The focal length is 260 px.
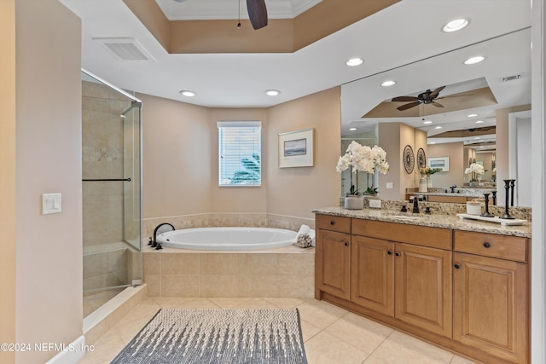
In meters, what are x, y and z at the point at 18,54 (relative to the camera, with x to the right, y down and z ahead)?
(-1.31, -0.66, 1.31)

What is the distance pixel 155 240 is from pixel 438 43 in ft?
10.5

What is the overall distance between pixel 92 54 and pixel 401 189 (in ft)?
10.1

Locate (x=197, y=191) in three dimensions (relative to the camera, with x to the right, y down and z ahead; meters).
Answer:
(-1.10, 0.14, 3.72)

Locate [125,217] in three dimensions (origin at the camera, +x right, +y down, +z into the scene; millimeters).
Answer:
(-1635, 398, 2836)

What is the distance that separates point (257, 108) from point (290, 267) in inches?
92.9

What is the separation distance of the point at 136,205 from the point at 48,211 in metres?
1.34

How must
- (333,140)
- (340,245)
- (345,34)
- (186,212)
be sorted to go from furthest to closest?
(186,212), (333,140), (340,245), (345,34)

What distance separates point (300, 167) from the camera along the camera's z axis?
343 cm

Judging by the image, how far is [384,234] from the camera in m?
2.07

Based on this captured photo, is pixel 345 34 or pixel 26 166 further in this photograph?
pixel 345 34

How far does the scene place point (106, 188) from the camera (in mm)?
2785

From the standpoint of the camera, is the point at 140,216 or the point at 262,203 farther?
the point at 262,203

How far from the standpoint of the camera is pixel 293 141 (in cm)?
347

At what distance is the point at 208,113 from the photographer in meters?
3.84

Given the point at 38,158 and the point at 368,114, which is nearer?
the point at 38,158

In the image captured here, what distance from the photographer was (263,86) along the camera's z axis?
9.67ft

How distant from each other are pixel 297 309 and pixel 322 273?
0.42 m

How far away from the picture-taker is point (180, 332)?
1.98 metres

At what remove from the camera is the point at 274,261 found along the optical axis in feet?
8.38

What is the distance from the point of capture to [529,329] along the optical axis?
1.45 meters

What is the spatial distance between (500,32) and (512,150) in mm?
868

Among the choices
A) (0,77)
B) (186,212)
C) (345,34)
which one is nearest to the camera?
(0,77)
